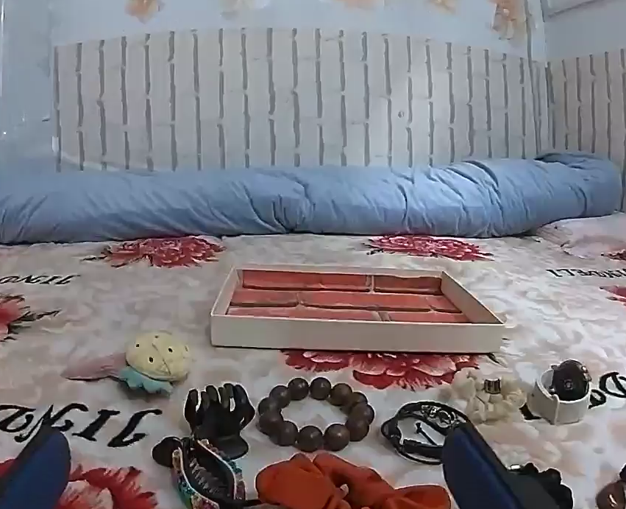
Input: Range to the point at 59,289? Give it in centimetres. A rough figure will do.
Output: ~65 cm.
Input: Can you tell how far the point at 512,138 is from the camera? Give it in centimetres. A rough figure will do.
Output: ~161 cm.
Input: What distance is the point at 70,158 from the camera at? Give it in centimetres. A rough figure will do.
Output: ~137 cm.
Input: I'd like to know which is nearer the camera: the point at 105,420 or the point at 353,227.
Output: The point at 105,420.
